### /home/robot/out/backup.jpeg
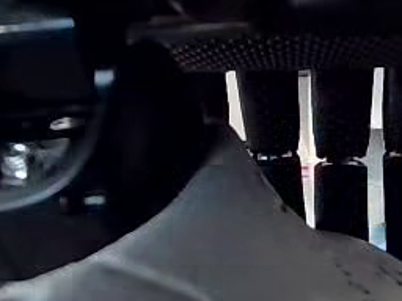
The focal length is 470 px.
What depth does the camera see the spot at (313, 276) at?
About 2.8 inches

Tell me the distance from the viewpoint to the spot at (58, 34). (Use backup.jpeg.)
About 2.2 inches

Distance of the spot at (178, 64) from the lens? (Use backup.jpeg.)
About 2.9 inches

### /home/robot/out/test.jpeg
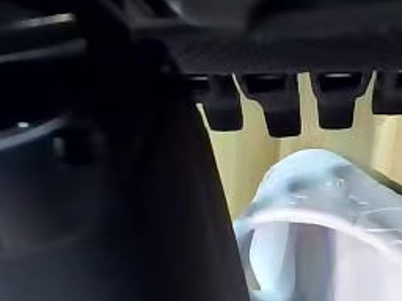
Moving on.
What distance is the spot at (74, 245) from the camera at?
About 2.2 inches

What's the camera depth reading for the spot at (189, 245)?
About 2.5 inches

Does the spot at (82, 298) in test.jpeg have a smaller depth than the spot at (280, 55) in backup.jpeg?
Yes

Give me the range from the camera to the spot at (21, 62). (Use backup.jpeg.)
About 2.3 inches

